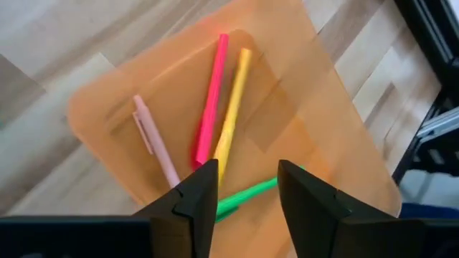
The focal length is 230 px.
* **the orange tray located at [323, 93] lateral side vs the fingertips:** right
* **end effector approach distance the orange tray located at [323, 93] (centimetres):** 18.3
